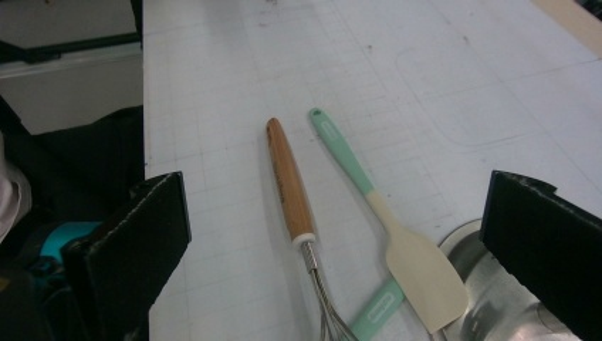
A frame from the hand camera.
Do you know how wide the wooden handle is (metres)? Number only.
0.019
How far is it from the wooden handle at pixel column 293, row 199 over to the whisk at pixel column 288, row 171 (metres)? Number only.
0.027
